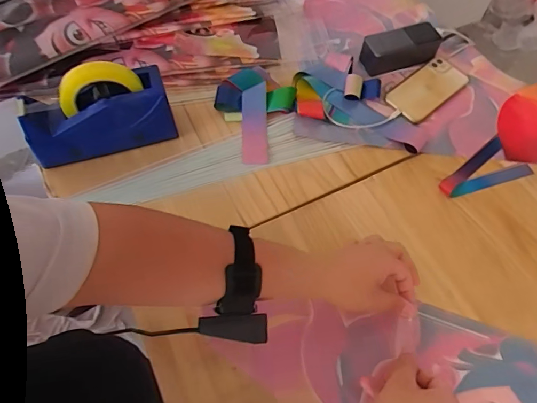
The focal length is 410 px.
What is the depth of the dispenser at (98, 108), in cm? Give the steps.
Edges: (20, 126), (166, 91)
Real size across the line of sight ~ 21.4 cm
Size in pixels = sqrt((166 - 20)**2 + (126 - 91)**2) = 150 px
Distance from the camera = focal length * real size / size in pixels = 410 * 21.4 / 150 = 58.5 cm
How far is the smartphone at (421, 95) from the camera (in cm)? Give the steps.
Edges: (399, 112), (454, 66)
Real size across the line of sight ~ 12.3 cm
Size in pixels = sqrt((454 - 399)**2 + (112 - 66)**2) = 72 px
Distance from the camera = focal length * real size / size in pixels = 410 * 12.3 / 72 = 70.0 cm
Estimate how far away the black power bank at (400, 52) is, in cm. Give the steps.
Edges: (358, 60), (442, 38)
Real size across the line of sight ~ 15.4 cm
Size in pixels = sqrt((442 - 358)**2 + (60 - 38)**2) = 87 px
Distance from the camera = focal length * real size / size in pixels = 410 * 15.4 / 87 = 72.6 cm
